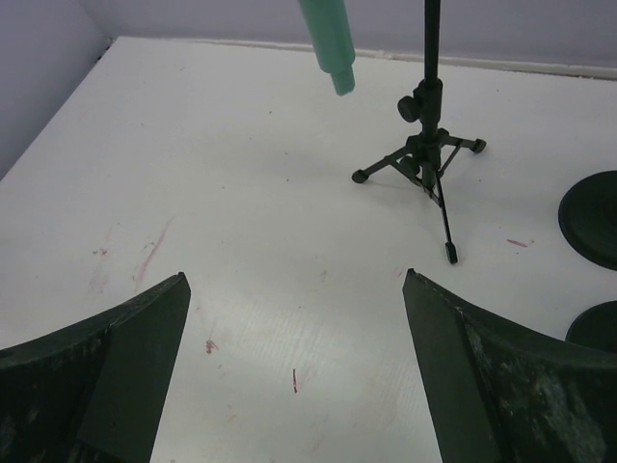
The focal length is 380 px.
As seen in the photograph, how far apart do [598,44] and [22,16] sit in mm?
914

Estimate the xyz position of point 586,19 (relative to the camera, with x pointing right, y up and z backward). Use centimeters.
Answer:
(31.9, 24.8, -43.5)

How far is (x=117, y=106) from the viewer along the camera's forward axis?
0.678 m

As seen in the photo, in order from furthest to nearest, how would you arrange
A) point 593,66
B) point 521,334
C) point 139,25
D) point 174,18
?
point 139,25, point 174,18, point 593,66, point 521,334

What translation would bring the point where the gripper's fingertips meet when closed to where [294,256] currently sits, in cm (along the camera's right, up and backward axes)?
(-1.4, -0.7, -30.5)

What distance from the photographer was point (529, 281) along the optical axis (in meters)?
0.376

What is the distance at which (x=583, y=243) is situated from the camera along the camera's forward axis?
366mm

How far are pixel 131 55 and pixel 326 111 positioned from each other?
0.463 m

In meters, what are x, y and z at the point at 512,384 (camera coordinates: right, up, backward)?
(0.038, -0.029, -0.071)

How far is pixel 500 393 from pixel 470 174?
412 mm

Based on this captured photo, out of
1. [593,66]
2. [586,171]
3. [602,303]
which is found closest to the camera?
[602,303]

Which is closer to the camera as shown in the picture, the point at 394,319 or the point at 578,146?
the point at 394,319

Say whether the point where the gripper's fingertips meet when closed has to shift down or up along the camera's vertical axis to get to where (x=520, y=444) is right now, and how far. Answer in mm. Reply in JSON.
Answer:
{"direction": "down", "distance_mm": 20}

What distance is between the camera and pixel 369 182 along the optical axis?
474 millimetres

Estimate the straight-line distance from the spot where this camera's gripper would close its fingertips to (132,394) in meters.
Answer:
0.068

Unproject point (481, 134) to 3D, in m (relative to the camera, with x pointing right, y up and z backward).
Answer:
(0.211, 0.122, -0.466)

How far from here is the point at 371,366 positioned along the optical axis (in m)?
0.377

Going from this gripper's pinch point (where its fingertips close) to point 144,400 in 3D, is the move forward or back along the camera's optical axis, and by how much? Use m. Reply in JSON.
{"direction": "back", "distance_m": 0.041}

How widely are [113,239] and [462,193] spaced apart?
0.472 m

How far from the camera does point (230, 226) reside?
497 millimetres

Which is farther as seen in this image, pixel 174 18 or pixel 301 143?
pixel 174 18

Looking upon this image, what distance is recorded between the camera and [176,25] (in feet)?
2.326

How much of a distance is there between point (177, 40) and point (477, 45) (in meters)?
0.542

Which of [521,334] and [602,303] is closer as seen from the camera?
[521,334]

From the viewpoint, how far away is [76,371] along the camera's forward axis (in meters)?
0.078

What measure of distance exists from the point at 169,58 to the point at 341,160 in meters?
0.439

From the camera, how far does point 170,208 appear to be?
537mm
